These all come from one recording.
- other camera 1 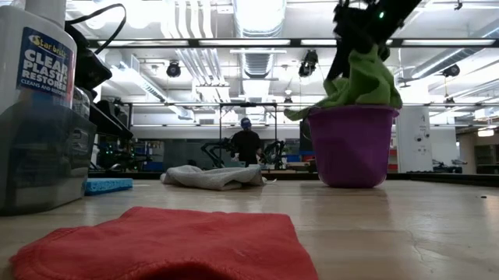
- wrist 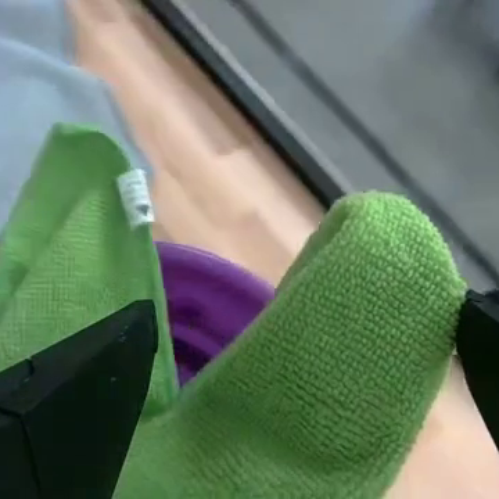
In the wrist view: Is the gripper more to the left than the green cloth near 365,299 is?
Yes
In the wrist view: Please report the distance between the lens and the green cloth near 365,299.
10.0 cm
